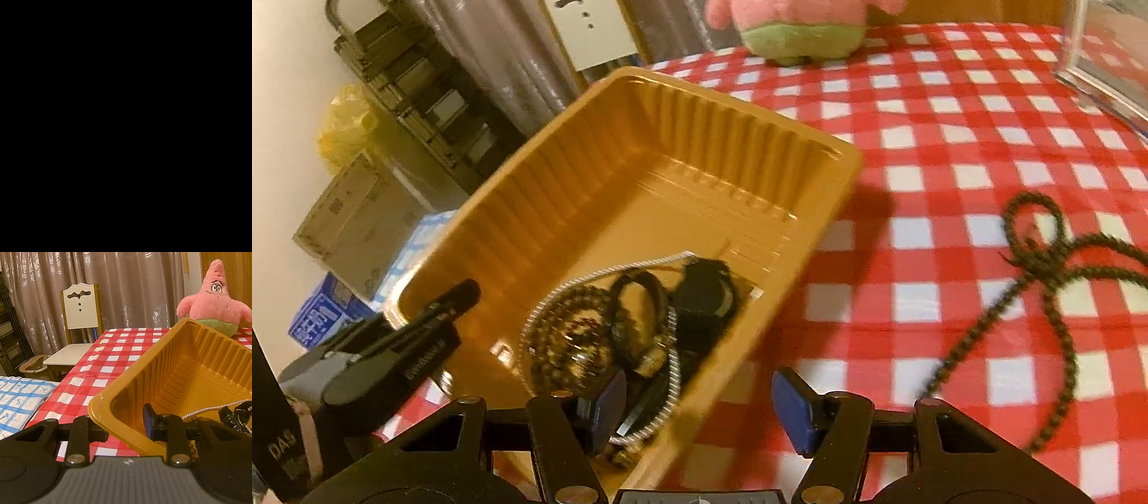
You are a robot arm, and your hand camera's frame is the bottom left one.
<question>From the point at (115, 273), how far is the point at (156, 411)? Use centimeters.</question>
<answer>138.5 centimeters</answer>
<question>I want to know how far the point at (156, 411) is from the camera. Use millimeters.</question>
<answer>215 millimeters</answer>
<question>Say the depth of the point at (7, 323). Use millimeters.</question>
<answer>1649 millimeters</answer>
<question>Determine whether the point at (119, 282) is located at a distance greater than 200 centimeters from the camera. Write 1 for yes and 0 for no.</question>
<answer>0</answer>
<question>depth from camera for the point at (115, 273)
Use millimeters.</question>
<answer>1271 millimeters</answer>
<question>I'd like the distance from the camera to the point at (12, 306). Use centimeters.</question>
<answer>164.8 centimeters</answer>
